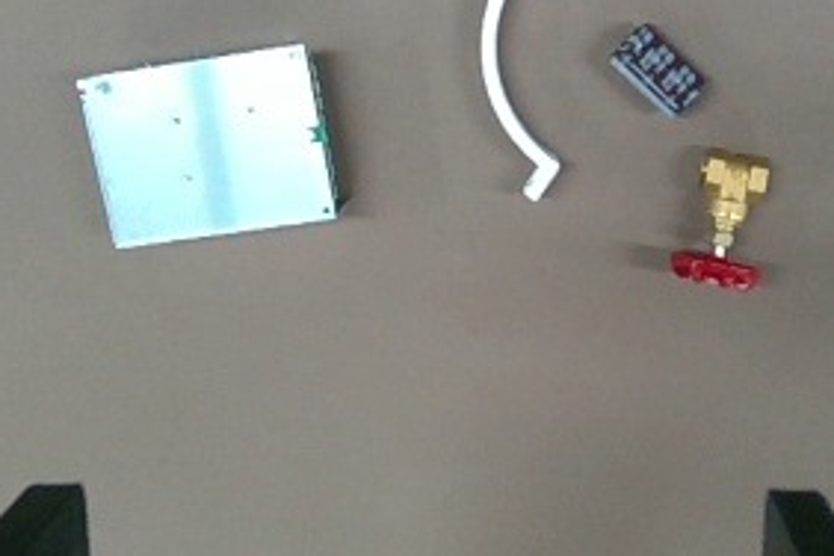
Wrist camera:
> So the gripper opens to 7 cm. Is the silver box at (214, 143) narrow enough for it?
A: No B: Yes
A
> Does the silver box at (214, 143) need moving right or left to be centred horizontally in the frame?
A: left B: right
B
